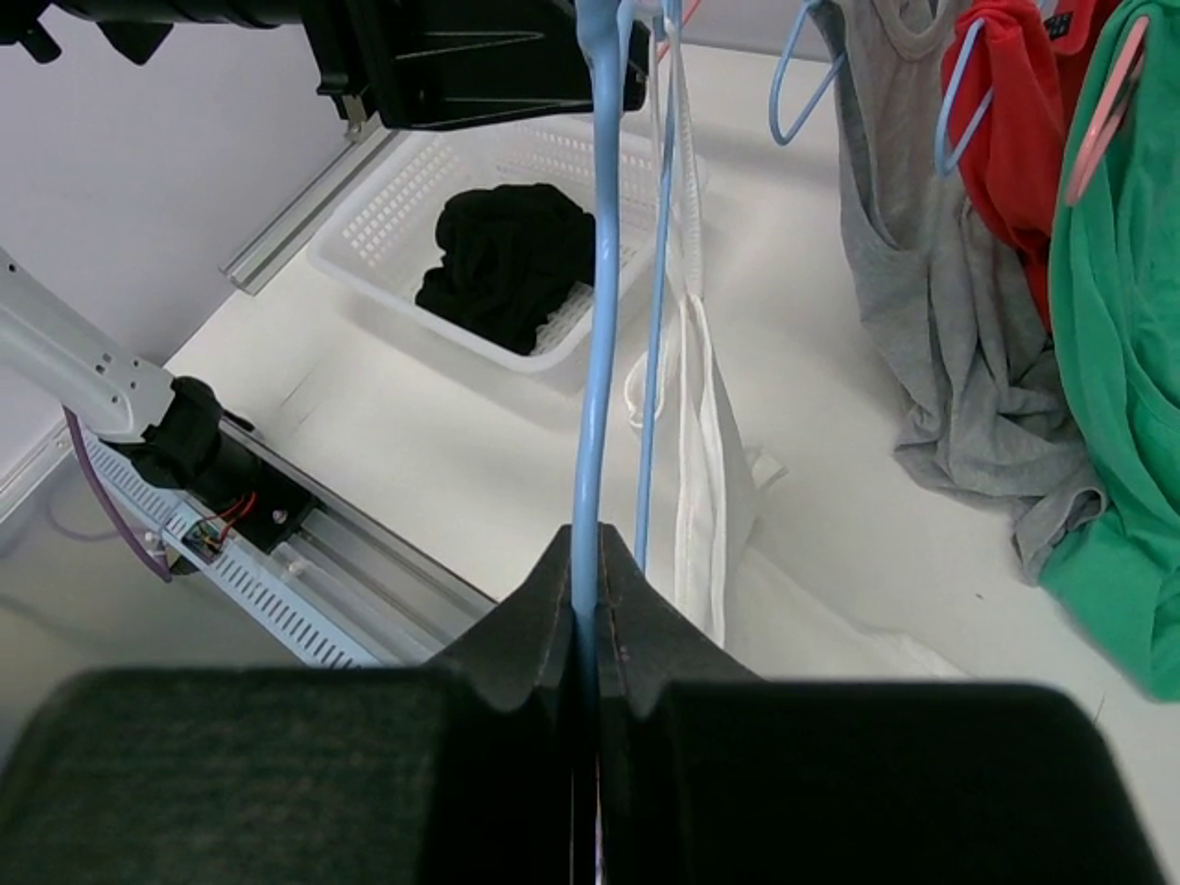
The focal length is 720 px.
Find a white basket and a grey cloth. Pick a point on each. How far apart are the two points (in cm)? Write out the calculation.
White basket: pixel (375, 244), depth ≈ 77.6 cm
Grey cloth: pixel (948, 314), depth ≈ 50.5 cm
Gap across the image ≈ 50.3 cm
Depth gap = 77.6 - 50.5 = 27.1 cm
Distance = sqrt(gap across the image^2 + depth gap^2) = sqrt(50.3^2 + 27.1^2) = 57.1 cm
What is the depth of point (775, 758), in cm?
3.1
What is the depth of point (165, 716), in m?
0.032
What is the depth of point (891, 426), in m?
0.578
